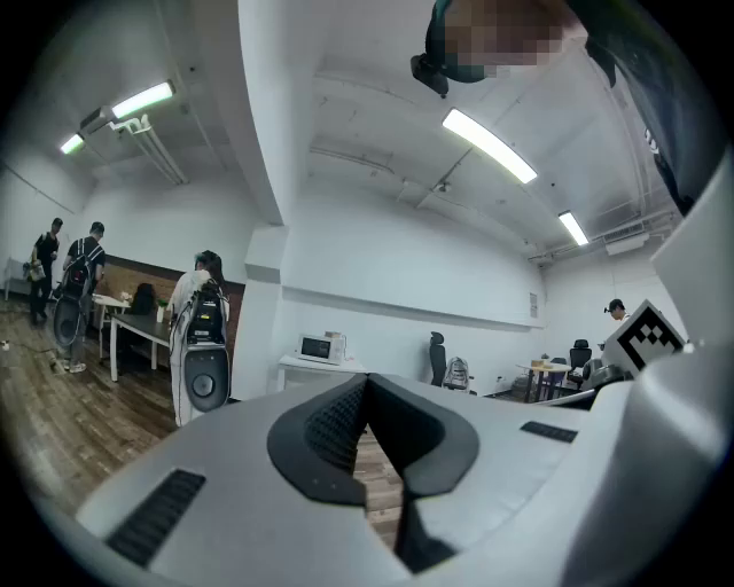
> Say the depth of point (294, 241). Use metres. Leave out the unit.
1.95
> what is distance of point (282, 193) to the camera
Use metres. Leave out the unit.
1.46
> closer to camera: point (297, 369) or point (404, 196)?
point (297, 369)
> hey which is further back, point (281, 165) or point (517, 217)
point (517, 217)
